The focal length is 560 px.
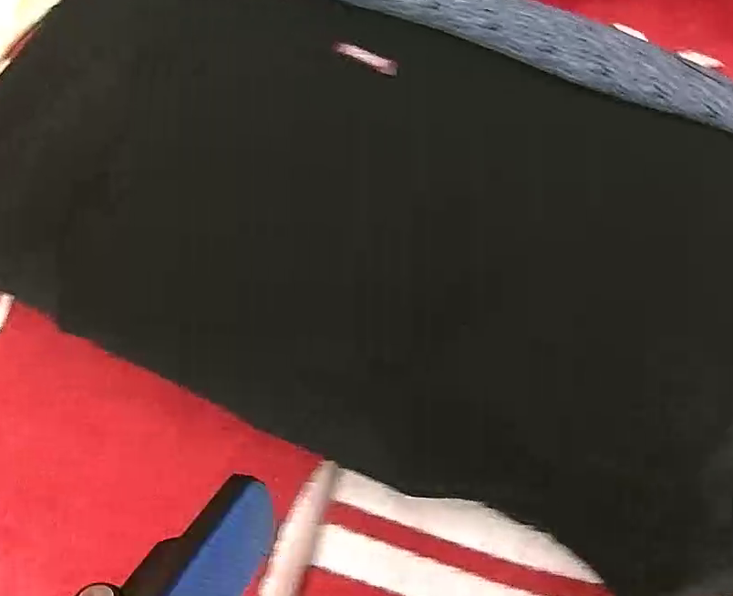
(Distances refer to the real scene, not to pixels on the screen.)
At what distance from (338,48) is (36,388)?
16.5cm

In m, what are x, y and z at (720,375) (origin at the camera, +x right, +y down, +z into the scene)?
(0.117, 0.026, 0.159)

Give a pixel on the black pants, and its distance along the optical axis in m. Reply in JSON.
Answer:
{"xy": [427, 262], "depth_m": 0.176}

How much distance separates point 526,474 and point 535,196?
0.09 metres

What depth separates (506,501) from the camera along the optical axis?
0.15m

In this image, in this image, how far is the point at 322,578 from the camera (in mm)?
168

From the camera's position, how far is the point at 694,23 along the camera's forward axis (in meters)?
0.23

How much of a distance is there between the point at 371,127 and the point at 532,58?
0.07 metres

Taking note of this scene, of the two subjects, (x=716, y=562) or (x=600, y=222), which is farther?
(x=600, y=222)

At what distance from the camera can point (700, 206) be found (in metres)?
0.18

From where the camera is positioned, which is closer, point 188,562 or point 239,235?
point 188,562

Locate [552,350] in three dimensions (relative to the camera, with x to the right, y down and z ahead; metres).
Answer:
(0.057, 0.016, 0.166)

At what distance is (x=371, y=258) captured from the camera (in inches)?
6.93

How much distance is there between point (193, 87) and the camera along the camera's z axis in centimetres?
19.2

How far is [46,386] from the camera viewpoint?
17.4cm

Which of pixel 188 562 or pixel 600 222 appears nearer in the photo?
pixel 188 562

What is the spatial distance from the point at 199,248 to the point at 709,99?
0.648 ft

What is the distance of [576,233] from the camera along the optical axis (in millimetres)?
181
